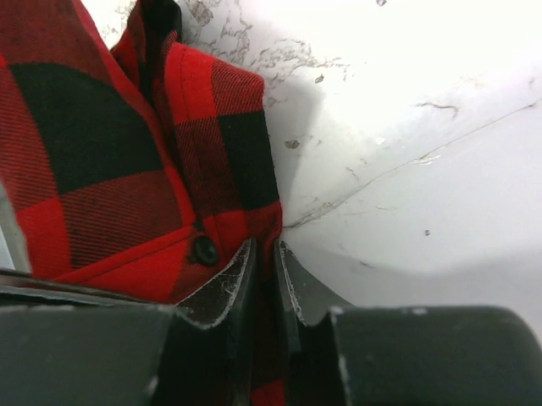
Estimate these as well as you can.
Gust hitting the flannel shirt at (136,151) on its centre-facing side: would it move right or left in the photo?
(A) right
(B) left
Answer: B
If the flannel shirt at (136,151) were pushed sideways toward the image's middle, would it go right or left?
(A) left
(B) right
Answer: B
